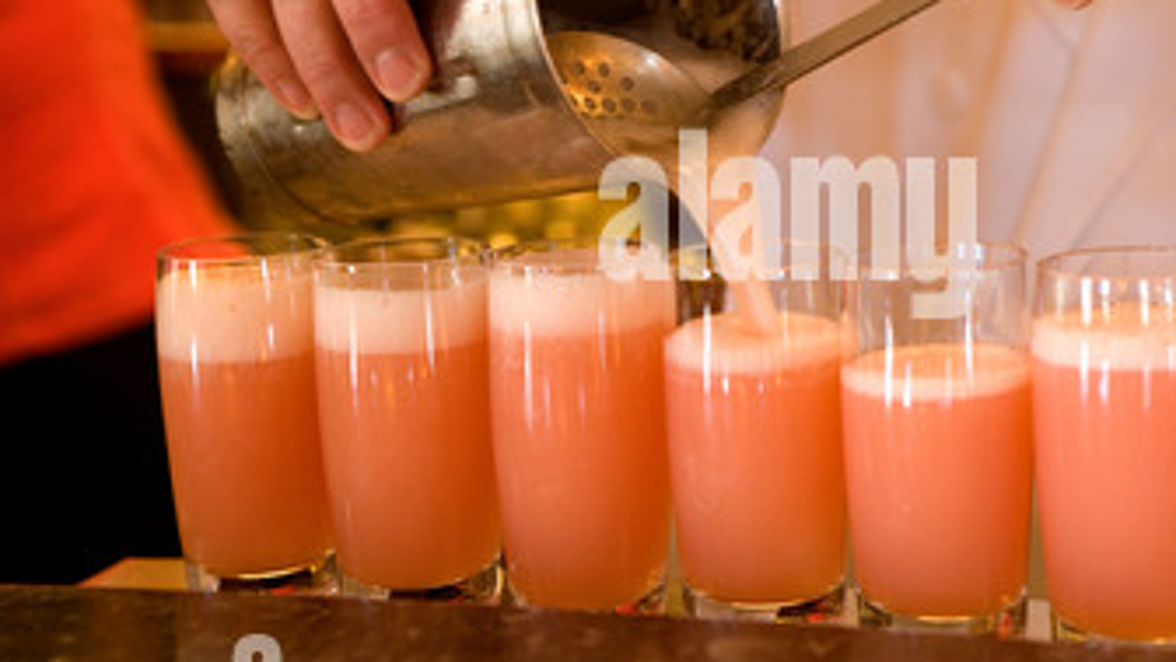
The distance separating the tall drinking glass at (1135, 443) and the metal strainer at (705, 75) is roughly 18.3 centimeters.
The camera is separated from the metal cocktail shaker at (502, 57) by 65.3 centimeters.
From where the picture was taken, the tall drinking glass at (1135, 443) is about 61.2 centimeters away.
